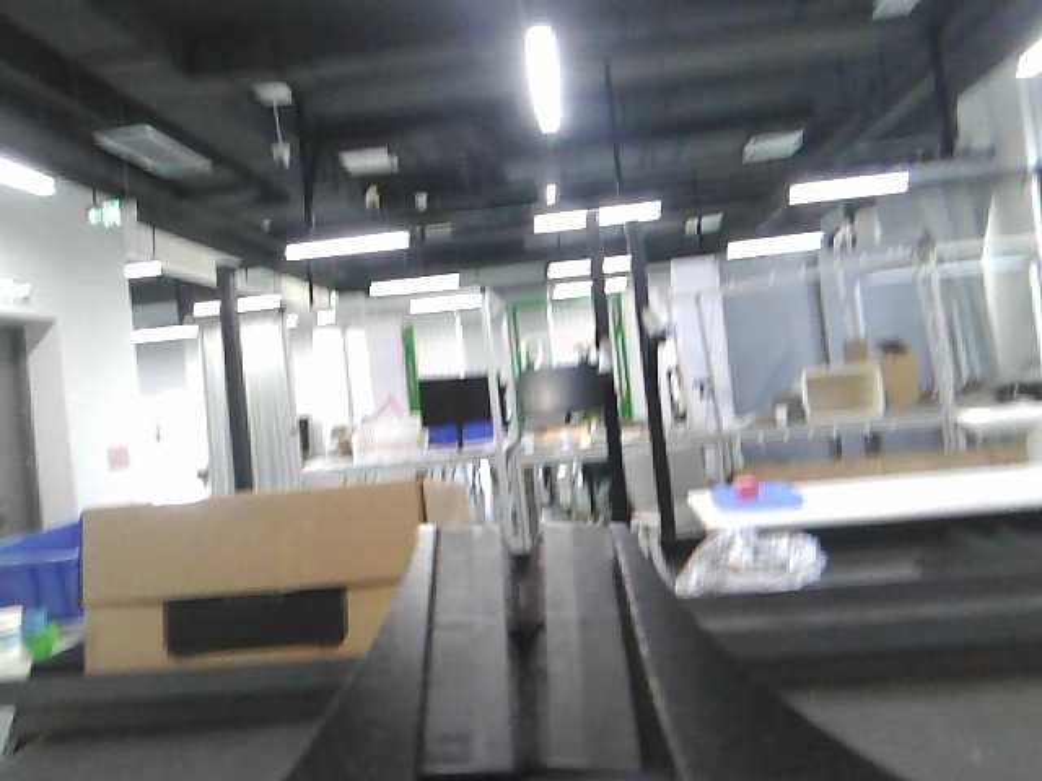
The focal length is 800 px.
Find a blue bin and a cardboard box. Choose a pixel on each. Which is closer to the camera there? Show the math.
Blue bin: pixel (38, 562), depth ≈ 161.1 cm
Cardboard box: pixel (240, 578), depth ≈ 102.4 cm
Comparison: 102.4 < 161.1
Closer: cardboard box
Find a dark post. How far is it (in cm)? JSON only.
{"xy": [225, 272], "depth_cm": 198.9}
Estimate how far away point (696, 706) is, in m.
0.074
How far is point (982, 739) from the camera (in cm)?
76.1
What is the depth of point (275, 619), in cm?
101.8
